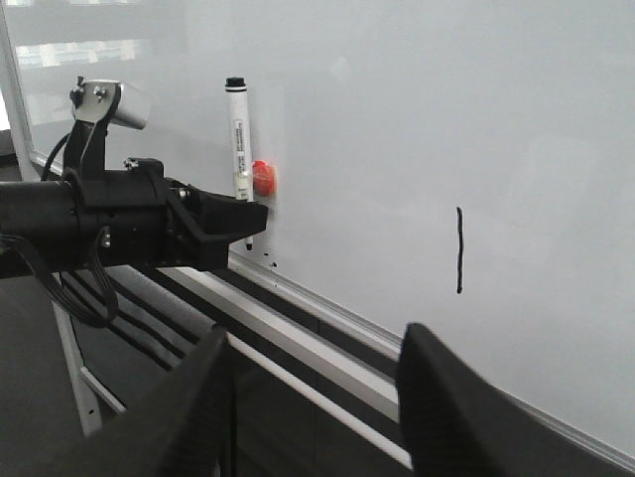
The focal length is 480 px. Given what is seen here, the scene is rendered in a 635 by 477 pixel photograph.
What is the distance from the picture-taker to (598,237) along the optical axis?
0.241 metres

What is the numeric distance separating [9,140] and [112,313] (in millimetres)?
585

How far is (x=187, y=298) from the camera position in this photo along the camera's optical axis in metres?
0.562

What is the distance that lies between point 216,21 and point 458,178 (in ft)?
0.740

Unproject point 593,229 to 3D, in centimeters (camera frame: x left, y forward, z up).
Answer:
(-13.4, 24.2, 0.0)

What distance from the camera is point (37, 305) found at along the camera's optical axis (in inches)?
39.30

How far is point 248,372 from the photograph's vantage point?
52.7 cm

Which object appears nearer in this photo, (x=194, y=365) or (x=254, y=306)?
(x=194, y=365)

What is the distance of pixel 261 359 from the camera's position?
493 millimetres

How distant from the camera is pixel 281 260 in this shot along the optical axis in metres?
0.409

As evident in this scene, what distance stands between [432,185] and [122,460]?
9.96 inches

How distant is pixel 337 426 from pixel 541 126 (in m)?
0.322

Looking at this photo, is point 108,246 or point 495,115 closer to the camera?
point 495,115

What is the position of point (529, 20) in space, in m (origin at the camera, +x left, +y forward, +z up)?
(-0.099, 0.234, 0.099)

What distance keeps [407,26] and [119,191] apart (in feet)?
0.636

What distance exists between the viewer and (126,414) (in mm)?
76

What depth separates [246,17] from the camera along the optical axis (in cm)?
35.2

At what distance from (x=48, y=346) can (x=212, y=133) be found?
861mm

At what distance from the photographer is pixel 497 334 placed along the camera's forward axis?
0.293m

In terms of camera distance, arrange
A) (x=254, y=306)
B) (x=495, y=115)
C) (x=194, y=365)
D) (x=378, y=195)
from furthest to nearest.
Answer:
(x=254, y=306) → (x=378, y=195) → (x=495, y=115) → (x=194, y=365)

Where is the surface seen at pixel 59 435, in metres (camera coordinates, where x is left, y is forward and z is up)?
(0.606, 1.131, -0.479)

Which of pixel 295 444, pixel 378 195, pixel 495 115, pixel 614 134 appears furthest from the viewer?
pixel 295 444

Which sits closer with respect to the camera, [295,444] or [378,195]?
[378,195]
